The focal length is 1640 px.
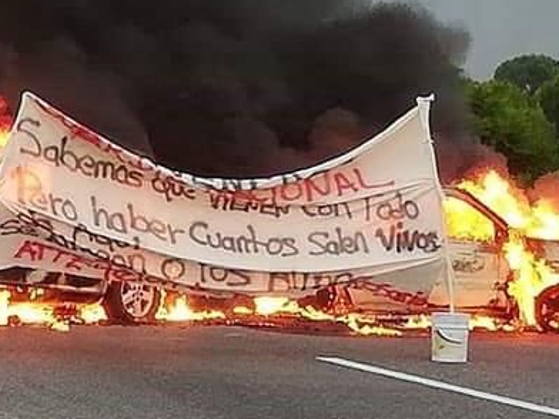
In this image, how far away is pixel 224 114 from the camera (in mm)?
26025

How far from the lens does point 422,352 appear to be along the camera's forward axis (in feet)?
43.2

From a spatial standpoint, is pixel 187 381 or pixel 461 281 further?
pixel 461 281

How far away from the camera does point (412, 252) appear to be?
14.1m

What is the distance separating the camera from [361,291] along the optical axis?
47.7 ft

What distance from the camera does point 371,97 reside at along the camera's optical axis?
27933 millimetres

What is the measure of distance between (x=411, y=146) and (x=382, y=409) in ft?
15.3

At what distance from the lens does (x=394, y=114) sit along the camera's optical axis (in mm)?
27742

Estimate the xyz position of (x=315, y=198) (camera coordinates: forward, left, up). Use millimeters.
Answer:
(14076, -311, 92)

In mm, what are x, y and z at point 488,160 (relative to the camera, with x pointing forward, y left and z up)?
(25060, -3173, 748)

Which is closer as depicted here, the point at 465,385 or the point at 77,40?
the point at 465,385

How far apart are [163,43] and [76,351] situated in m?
15.2

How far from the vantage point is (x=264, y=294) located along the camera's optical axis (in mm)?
13967

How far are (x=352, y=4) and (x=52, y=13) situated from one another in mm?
5704

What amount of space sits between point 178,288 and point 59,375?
9.93ft

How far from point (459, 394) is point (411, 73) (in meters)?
17.7

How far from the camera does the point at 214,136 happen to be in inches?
1023

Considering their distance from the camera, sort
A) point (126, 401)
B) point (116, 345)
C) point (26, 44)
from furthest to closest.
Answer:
point (26, 44) → point (116, 345) → point (126, 401)

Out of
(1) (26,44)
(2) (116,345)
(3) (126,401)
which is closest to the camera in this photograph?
(3) (126,401)

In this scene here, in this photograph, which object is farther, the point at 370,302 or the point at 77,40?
the point at 77,40

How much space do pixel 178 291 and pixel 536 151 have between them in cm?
2651

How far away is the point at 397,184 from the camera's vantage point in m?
14.2

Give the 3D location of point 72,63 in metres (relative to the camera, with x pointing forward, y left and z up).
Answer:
(25.24, 3.20, 2.25)
